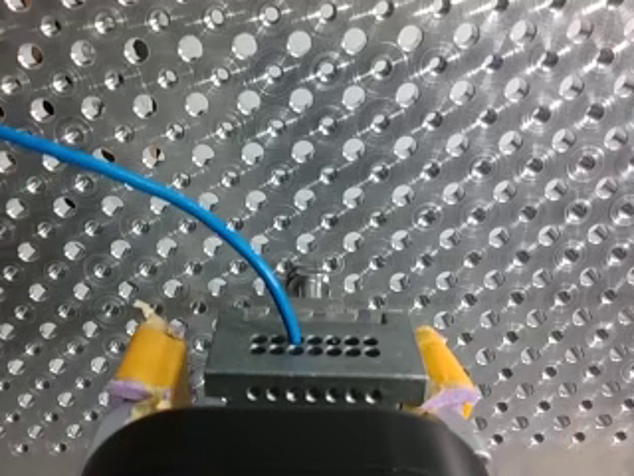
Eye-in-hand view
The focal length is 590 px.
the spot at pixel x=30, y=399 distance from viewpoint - 29 centimeters
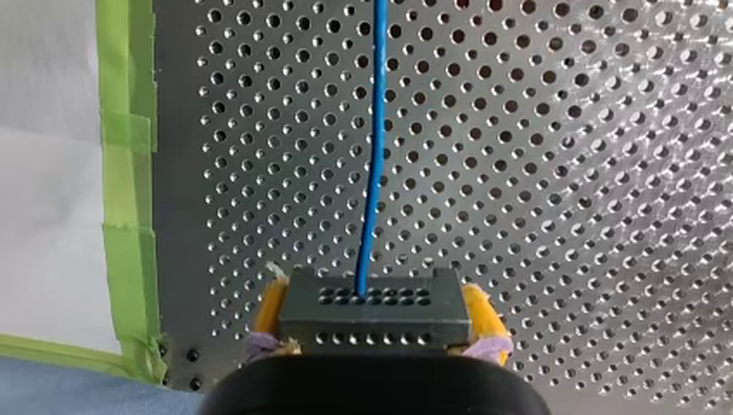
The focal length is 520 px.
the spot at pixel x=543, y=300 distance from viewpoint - 39 centimeters
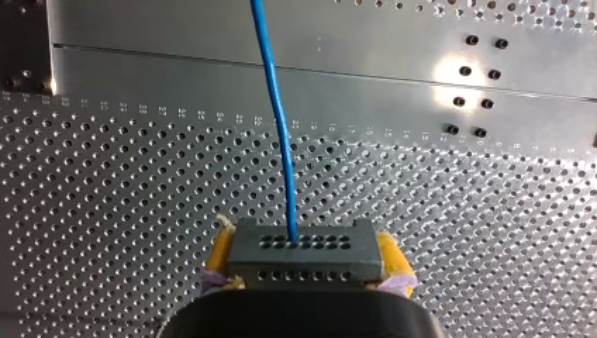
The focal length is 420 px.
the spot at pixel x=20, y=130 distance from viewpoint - 45 centimeters
